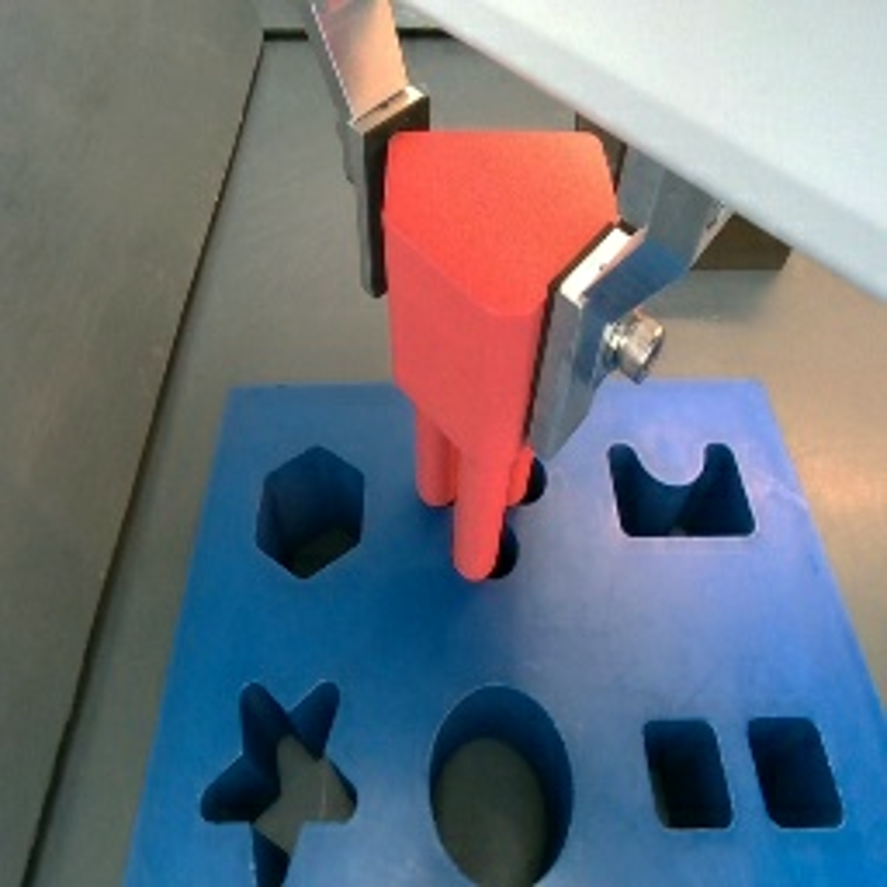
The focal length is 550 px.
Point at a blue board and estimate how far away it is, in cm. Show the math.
Location: (670, 646)
Opposite edges: (181, 634), (850, 634)
Apparent size = 850 - 181 = 669 px
Real size ≈ 22.3 cm
Depth = focal length * real size / apparent size = 550 * 22.3 / 669 = 18.3 cm
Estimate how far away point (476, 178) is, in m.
0.130
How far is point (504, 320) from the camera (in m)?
0.111
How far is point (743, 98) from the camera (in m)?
0.063
